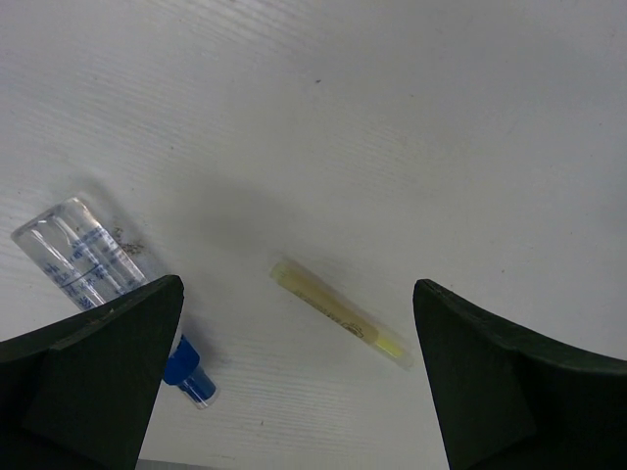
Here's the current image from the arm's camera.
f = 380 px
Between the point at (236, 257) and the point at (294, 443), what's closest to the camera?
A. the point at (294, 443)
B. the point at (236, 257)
B. the point at (236, 257)
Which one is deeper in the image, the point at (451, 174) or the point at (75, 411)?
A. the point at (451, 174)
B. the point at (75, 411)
A. the point at (451, 174)
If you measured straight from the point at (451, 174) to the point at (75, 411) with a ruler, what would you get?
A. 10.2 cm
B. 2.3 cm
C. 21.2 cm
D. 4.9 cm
C. 21.2 cm
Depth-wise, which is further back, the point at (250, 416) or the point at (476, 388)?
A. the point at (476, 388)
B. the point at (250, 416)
B. the point at (250, 416)
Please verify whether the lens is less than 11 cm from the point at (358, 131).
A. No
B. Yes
A. No
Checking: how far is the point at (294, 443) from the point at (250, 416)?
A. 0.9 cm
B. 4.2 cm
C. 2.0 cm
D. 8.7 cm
B. 4.2 cm
